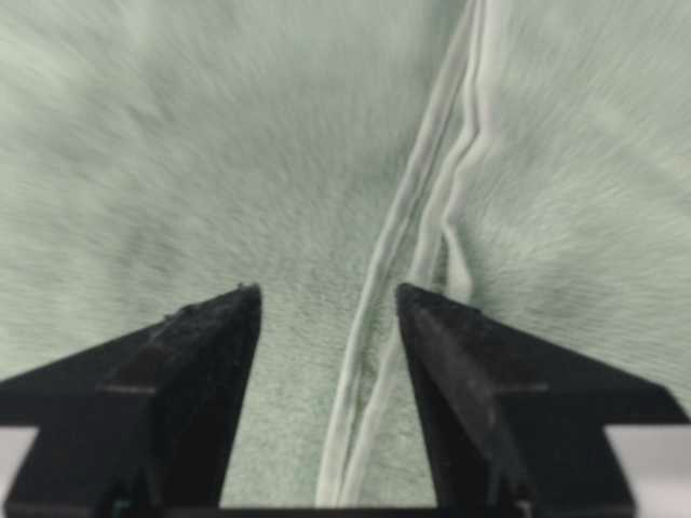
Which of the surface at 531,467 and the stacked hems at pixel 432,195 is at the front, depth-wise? The surface at 531,467.
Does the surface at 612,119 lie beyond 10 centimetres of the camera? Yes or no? Yes.
